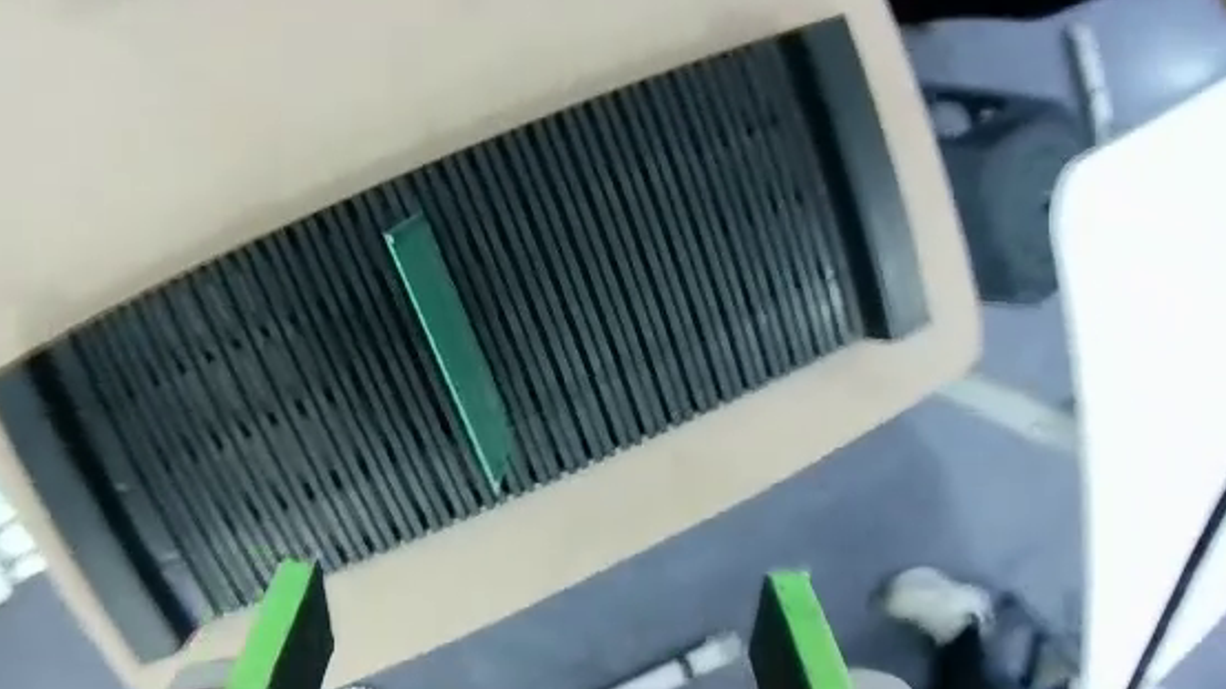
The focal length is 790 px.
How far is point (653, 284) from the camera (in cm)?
40.6
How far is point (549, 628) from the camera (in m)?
1.496
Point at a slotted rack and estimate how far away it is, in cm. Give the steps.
Location: (707, 233)
Edges: (403, 173), (538, 487)
Span in the image = √((538 − 403)² + (487 − 173)²) = 342 px
Actual span ≈ 17.8 cm
Depth = focal length × actual span ÷ span in the image = 790 × 17.8 ÷ 342 = 41.1 cm
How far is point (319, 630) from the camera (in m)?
0.129
